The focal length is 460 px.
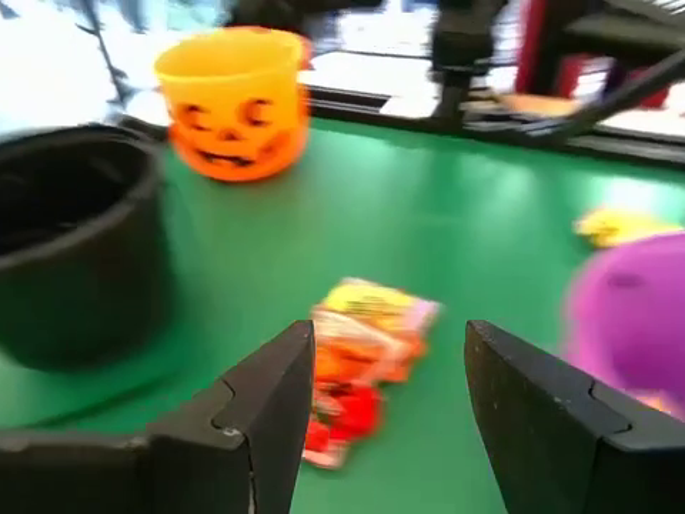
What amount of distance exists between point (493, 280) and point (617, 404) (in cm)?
36.5

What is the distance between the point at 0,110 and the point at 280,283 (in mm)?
3357

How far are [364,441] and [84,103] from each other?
3228 millimetres

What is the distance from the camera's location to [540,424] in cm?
7.1

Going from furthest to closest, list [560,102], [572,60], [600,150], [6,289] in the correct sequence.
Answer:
[572,60], [560,102], [600,150], [6,289]

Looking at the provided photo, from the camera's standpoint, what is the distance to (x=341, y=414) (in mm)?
301

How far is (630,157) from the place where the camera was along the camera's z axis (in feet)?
1.82

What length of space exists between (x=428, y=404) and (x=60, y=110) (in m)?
3.23

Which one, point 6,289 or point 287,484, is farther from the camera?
point 6,289

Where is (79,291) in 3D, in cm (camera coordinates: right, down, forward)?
(-16.6, 2.2, 28.6)

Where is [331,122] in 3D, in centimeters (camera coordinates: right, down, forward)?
(-1.6, -19.3, 66.3)

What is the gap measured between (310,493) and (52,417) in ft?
0.64

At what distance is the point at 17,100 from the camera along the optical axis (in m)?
2.95

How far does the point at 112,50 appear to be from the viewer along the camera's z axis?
9.575ft

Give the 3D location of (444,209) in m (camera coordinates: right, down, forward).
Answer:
(0.109, -0.051, 0.501)

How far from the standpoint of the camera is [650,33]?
2.422 ft

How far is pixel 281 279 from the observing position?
42.6 centimetres

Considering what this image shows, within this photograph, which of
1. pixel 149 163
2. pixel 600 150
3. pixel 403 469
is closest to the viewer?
pixel 403 469

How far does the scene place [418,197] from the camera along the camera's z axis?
0.52m

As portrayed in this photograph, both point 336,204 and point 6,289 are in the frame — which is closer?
point 6,289

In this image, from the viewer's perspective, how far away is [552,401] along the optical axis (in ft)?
0.22

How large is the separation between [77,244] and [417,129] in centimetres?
48.1

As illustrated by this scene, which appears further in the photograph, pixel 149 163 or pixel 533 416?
pixel 149 163
